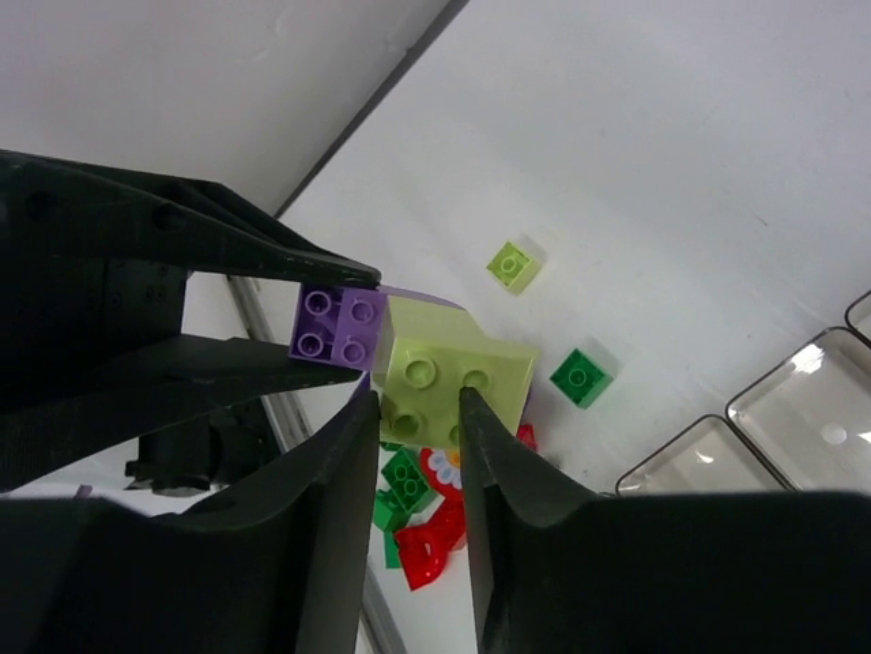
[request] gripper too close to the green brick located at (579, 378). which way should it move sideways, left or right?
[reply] Left.
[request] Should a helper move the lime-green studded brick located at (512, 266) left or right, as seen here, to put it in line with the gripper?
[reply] Left.
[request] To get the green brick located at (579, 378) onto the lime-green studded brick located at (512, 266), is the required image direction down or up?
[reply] Up.
